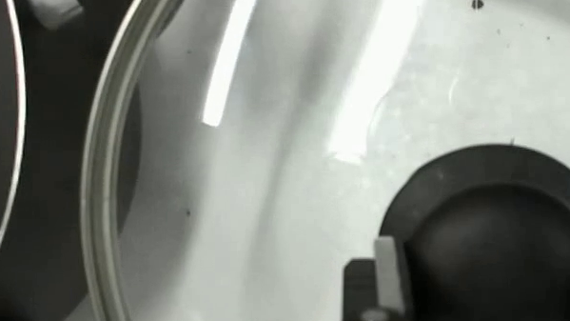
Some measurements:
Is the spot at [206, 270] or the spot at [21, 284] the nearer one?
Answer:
The spot at [21, 284]
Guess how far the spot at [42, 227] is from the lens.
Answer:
257 millimeters
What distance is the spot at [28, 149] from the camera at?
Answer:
241 millimeters
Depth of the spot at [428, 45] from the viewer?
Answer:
303 millimeters
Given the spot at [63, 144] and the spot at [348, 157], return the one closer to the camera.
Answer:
The spot at [63, 144]
